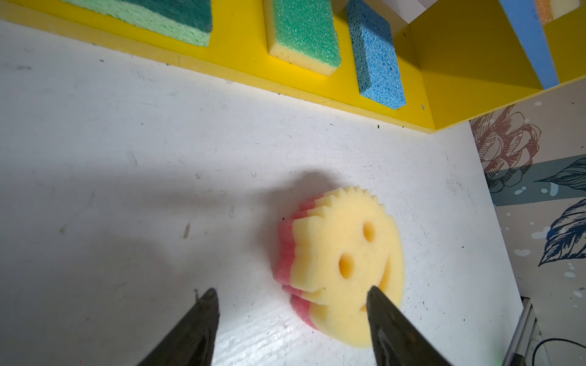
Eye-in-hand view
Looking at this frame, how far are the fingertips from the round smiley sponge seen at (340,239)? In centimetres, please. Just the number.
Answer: 5.9
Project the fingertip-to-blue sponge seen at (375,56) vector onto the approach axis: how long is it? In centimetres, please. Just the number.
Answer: 21.9
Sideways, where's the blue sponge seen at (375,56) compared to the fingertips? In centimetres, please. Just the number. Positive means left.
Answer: -10.0
